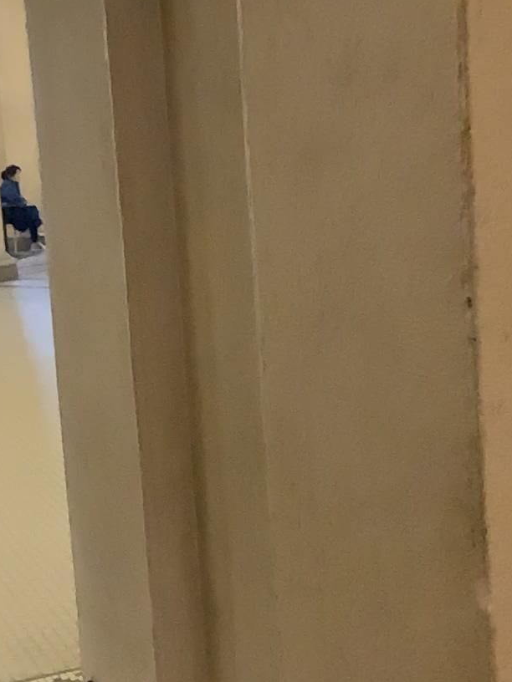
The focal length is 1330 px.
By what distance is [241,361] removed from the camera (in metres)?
2.15

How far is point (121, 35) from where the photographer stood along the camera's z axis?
2.26 metres

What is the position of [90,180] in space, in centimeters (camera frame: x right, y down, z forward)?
(-30, -30, 245)

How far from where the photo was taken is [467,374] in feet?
4.48

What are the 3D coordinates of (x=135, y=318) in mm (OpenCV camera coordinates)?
(-211, -40, 2317)

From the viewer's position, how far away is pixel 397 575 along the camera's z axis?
152 centimetres

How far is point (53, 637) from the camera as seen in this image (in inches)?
159

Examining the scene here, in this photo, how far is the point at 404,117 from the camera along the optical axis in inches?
54.6

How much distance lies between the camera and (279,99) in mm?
1654

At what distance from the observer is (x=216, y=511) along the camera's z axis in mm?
2300

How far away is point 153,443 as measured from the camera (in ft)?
7.71
